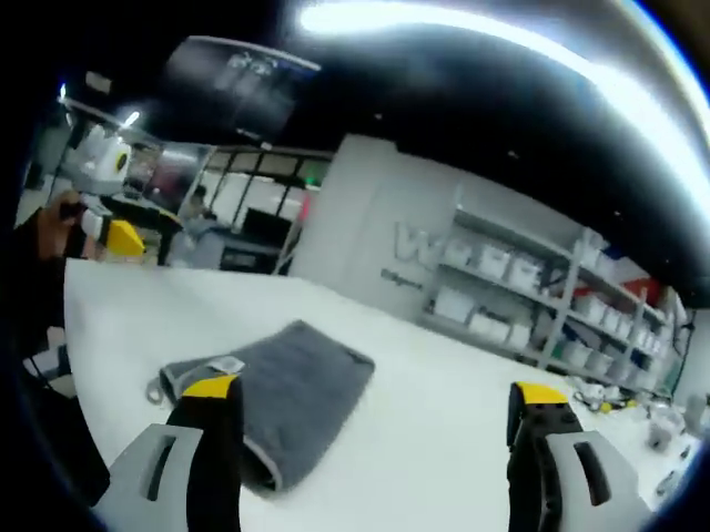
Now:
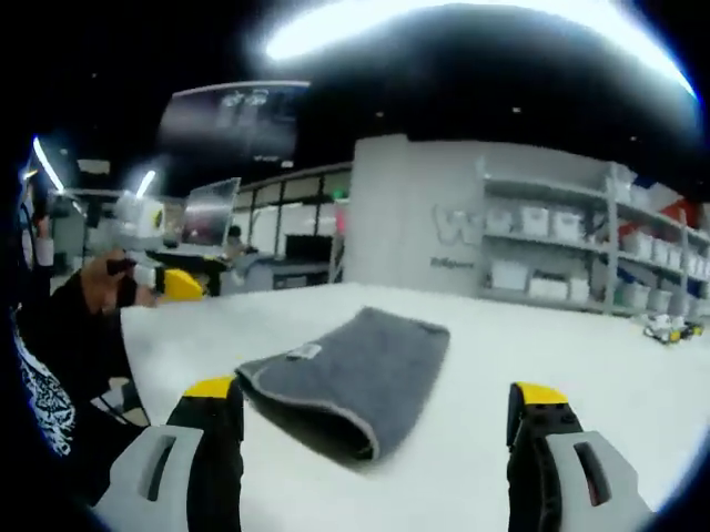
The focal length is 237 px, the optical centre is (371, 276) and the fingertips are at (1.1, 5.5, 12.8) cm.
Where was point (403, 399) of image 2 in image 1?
[313, 432]
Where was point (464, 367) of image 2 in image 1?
[381, 405]
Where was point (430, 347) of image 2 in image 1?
[352, 378]
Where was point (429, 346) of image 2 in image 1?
[352, 376]
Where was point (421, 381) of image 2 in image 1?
[334, 415]
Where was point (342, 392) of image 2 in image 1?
[256, 416]
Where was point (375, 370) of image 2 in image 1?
[292, 396]
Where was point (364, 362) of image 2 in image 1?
[283, 385]
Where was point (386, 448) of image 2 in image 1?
[289, 482]
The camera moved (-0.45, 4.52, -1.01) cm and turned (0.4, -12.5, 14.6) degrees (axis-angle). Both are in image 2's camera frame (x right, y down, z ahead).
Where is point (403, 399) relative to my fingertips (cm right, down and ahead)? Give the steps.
Same point in image 1: (313, 432)
Lens distortion: too large to triangulate
Estimated depth ≈ 20.8 cm
Right of the camera ≈ 3.1 cm
Down from the camera ≈ 12.1 cm
From the fingertips = (right, down, depth) - fingertips = (3.1, 12.1, 20.8) - (1.1, 5.5, 12.8) = (2.0, 6.6, 8.0) cm
Between the fingers? no
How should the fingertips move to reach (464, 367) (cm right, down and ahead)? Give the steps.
Same point in image 1: (381, 405)
Lens distortion: too large to triangulate
Estimated depth ≈ 33.1 cm
Right of the camera ≈ 14.6 cm
Down from the camera ≈ 14.2 cm
From the fingertips = (right, down, depth) - fingertips = (14.6, 14.2, 33.1) - (1.1, 5.5, 12.8) = (13.5, 8.7, 20.3) cm
Between the fingers? no
